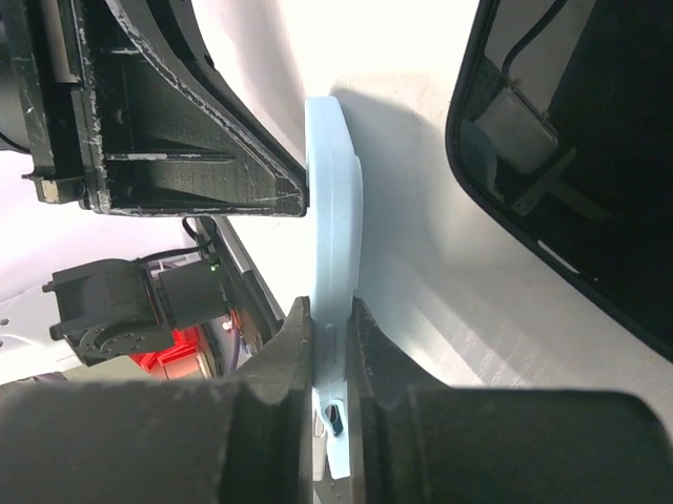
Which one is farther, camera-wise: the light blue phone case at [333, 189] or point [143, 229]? Point [143, 229].
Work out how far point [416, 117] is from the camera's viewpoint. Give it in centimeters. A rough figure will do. About 12 centimeters.
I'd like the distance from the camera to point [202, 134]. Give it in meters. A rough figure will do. About 0.16 meters.
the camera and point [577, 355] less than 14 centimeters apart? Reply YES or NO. YES.
